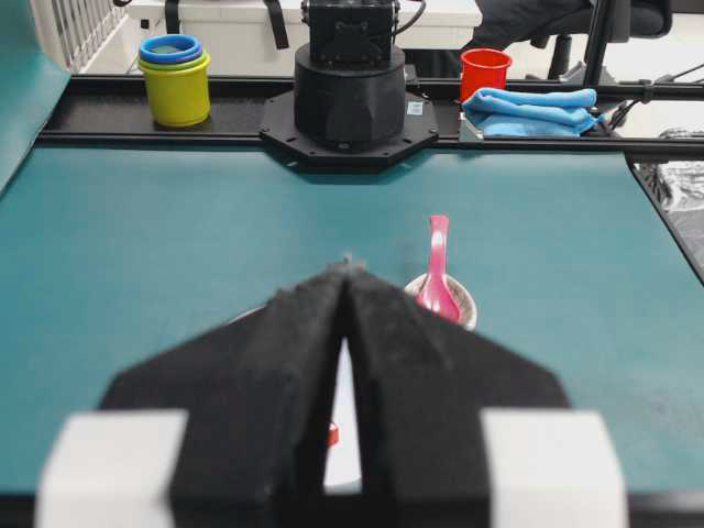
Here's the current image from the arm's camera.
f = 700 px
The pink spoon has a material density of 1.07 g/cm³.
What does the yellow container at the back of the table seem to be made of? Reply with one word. Plastic
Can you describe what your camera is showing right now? A black gripper with white parts reaches over a teal tabletop holding a small bowl with a pink spoon and a partly hidden white item, with a black robot base, colourful cups and a blue cloth along the far edge.
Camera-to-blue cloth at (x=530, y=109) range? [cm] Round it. approx. 86 centimeters
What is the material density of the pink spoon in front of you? 1.07 g/cm³
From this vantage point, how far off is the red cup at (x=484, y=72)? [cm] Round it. approx. 90 centimeters
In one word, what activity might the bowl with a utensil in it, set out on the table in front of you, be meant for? Scooping
